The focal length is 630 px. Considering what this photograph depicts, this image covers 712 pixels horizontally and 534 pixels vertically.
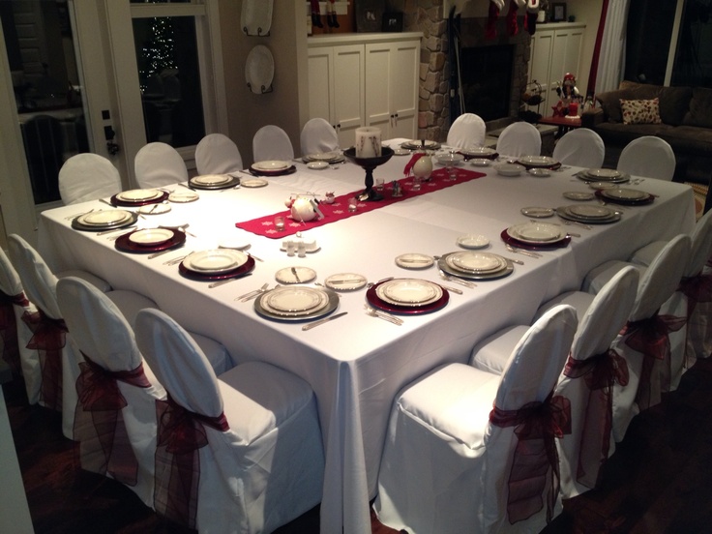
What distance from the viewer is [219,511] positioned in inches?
74.0

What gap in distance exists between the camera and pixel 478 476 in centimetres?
178

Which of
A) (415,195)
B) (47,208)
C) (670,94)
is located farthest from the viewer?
(670,94)

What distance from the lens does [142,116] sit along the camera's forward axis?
446cm

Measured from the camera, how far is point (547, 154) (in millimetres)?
6918

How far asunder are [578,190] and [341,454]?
2044 mm

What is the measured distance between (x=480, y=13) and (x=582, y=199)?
396 centimetres

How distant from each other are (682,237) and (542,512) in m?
1.01

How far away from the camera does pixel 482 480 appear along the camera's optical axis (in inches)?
70.1

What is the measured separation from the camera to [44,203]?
166 inches

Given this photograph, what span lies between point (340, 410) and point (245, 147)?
154 inches

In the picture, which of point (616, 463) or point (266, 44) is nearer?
point (616, 463)

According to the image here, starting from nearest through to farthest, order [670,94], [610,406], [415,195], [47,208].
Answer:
[610,406]
[415,195]
[47,208]
[670,94]

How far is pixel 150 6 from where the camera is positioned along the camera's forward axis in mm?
4441

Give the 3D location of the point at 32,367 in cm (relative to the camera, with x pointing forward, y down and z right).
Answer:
(265, 42, -136)

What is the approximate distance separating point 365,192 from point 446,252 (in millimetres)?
756

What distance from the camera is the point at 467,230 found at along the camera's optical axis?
8.68ft

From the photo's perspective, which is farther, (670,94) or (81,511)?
(670,94)

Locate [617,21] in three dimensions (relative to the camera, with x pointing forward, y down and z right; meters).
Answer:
(7.40, -2.89, 3.08)

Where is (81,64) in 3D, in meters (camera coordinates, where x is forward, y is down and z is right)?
(4.16, -1.34, -1.81)

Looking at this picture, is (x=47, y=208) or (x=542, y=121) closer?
(x=47, y=208)

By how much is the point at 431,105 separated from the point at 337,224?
3.58 meters

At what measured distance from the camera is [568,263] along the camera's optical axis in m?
2.46
